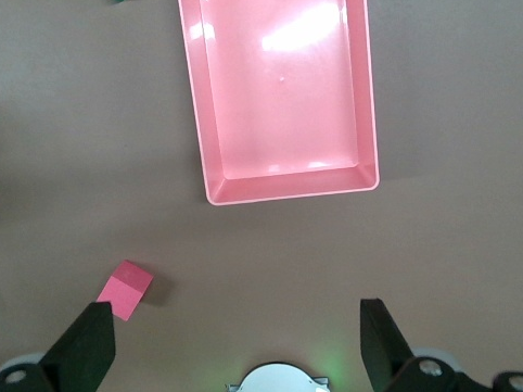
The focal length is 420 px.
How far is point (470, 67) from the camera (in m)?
0.636
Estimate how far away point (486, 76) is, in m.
0.637
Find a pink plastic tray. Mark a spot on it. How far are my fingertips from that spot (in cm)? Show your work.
Where the fingertips would meet: pixel (237, 305), depth ~ 16.4 cm
Pink plastic tray: pixel (276, 25), depth ~ 63.8 cm
Forward = object depth - fingertip depth = 63.8 - 16.4 = 47.4 cm
Right of the fingertips ~ 2.7 cm
Down from the fingertips ~ -25.3 cm
Straight-line distance = sqrt(forward**2 + right**2 + down**2) = sqrt(47.4**2 + 2.7**2 + (-25.3)**2) = 53.8 cm
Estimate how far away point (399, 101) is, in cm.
65.1
